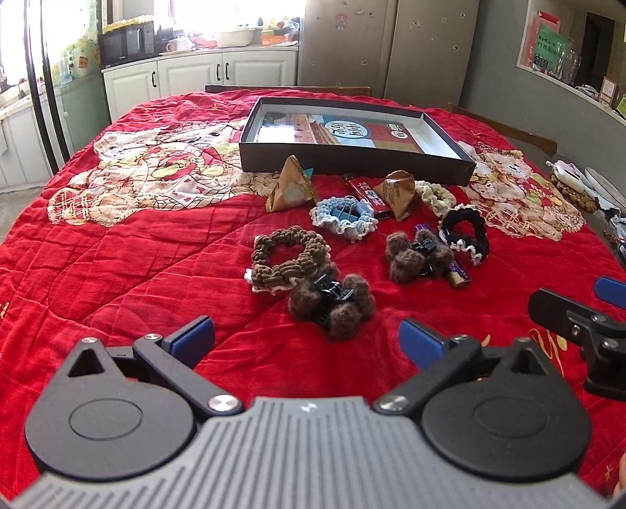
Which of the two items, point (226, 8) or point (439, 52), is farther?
point (226, 8)

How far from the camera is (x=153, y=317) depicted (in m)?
0.195

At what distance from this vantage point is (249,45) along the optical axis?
59.70 inches

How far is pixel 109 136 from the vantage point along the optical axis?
418 mm

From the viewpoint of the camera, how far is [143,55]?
1.357 m

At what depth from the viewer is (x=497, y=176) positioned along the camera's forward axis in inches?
16.59

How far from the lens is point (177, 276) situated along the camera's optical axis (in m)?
0.228

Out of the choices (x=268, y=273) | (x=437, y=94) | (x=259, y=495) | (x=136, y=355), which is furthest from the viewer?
(x=437, y=94)

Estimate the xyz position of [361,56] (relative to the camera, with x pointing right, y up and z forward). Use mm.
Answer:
(260, 962, 1215)

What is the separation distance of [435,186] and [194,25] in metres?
2.209

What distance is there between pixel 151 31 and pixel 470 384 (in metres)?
2.120

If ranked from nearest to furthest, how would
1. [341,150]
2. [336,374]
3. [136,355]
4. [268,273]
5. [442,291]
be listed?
[136,355]
[336,374]
[268,273]
[442,291]
[341,150]

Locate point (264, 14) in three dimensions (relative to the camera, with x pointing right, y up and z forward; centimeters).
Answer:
(-32.2, 165.3, 154.8)

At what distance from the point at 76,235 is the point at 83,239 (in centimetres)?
1.8

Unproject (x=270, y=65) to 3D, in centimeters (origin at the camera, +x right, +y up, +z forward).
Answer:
(-24.4, 112.2, 152.7)

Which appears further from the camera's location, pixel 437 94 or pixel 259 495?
pixel 437 94

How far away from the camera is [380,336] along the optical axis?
0.653 feet

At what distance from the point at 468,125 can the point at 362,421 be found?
0.752 meters

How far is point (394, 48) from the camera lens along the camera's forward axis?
117.7 centimetres

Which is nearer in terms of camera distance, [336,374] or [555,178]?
[336,374]

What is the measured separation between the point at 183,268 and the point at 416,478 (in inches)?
9.31

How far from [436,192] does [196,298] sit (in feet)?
0.964

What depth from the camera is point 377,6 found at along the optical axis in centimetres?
101.9
